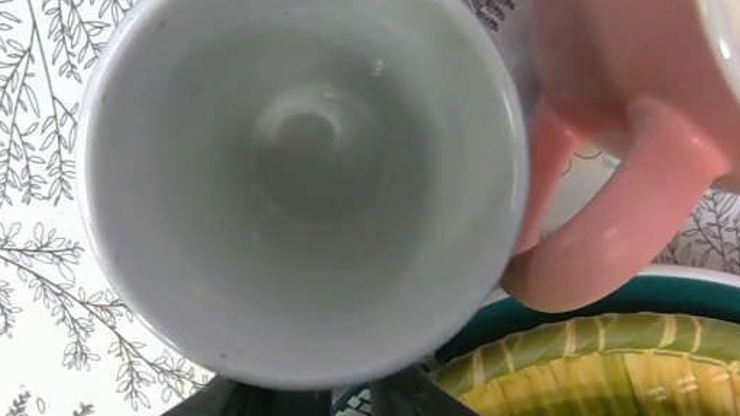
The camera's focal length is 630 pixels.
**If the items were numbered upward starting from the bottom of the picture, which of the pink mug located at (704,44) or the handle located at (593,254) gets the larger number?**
the pink mug

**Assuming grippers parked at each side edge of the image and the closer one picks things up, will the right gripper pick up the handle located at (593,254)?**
yes

